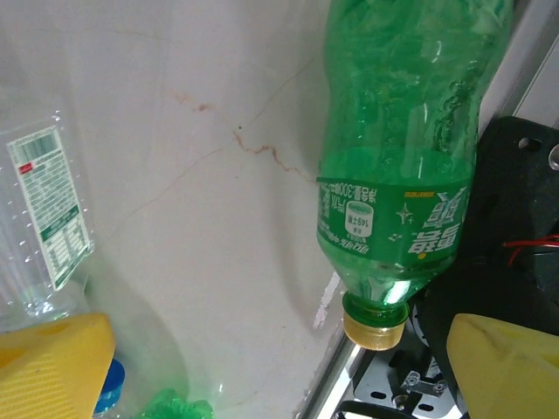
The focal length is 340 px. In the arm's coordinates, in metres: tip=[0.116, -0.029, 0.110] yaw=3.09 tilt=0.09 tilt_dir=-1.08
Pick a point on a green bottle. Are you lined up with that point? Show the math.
Green bottle: pixel (412, 65)
Where the gripper would land: (290, 200)
Offset right in the image ≈ 0.042 m
Offset up in the image ≈ 0.068 m
Image right, in the arm's axes = (cos(yaw), sin(yaw)) = (cos(3.09), sin(3.09)) = (-0.999, 0.052)
Image up, in the arm's axes = (-sin(yaw), cos(yaw)) = (-0.052, -0.999)
Move = offset right * image right + offset up * image up = 0.042 * (-0.999, 0.052) + 0.068 * (-0.052, -0.999) = (-0.045, -0.066) m
Target = tip + move = (0.116, -0.029) + (-0.045, -0.066) = (0.071, -0.095) m
Length of the move = sqrt((-0.045)^2 + (-0.066)^2) = 0.080 m
Lined up (within 0.02 m)? 0.080 >= 0.02, so no
